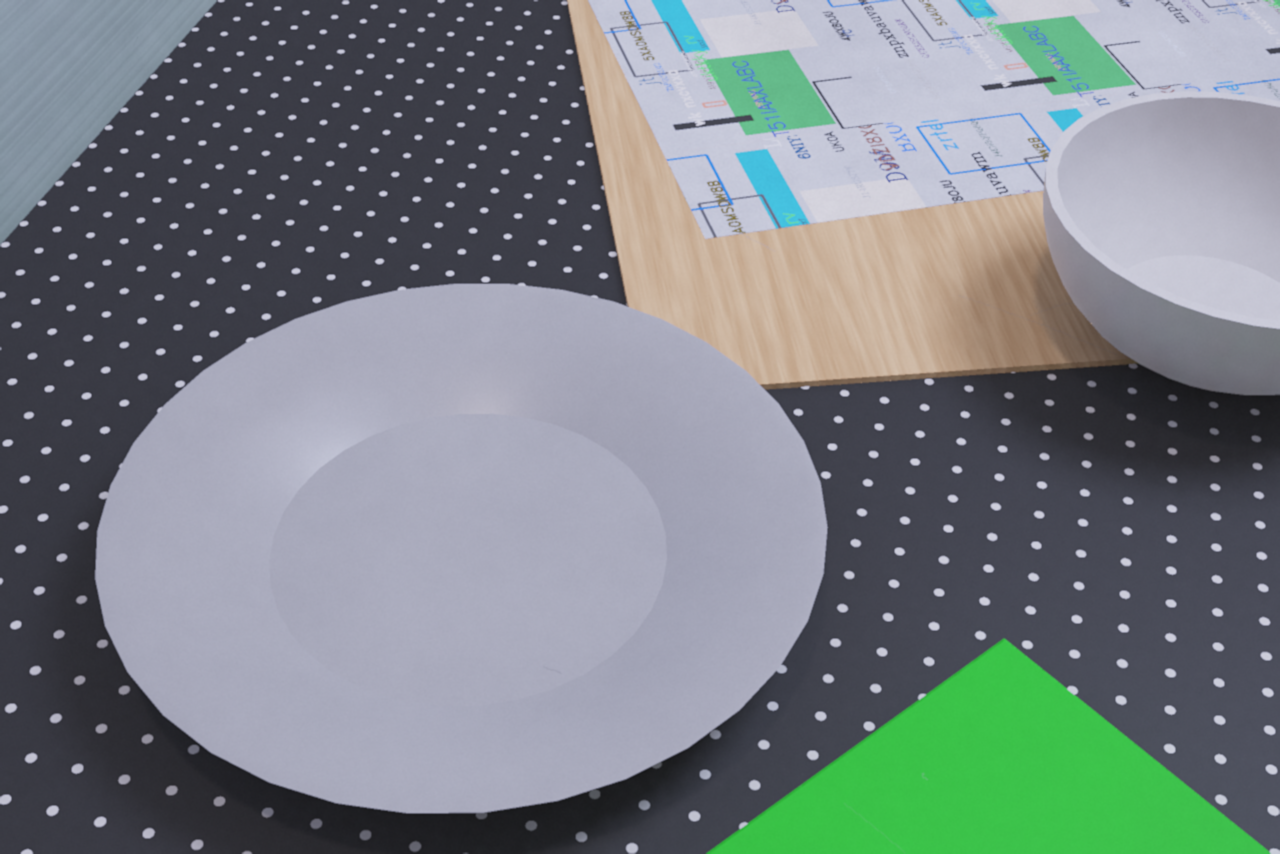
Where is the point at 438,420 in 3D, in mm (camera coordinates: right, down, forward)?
(-50, -2, 405)

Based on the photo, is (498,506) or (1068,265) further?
(1068,265)

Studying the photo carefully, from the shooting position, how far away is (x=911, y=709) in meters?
0.325

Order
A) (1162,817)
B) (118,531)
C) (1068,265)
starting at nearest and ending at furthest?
(1162,817)
(118,531)
(1068,265)

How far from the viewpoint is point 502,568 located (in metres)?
0.370

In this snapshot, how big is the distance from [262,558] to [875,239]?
20.1cm

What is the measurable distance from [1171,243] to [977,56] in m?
0.117

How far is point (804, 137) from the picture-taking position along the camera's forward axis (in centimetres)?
50.8

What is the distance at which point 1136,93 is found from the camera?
53.1 cm

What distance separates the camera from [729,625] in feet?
1.140

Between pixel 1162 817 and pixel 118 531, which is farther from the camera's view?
pixel 118 531

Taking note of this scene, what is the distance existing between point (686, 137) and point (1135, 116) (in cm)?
13.4

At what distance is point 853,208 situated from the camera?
48.1 centimetres

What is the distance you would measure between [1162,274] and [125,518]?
0.281 metres

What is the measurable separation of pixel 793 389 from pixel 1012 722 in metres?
0.127

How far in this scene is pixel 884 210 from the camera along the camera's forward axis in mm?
480

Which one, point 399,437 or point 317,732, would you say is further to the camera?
point 399,437

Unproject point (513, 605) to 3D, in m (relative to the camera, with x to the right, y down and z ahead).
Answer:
(-0.028, 0.039, 0.362)

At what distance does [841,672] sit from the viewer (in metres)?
0.358

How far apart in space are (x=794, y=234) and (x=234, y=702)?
220 millimetres

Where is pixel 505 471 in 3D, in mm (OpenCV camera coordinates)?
(-32, 11, 392)

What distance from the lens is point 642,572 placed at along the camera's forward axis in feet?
1.213

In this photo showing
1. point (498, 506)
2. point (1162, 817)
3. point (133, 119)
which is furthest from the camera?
point (133, 119)
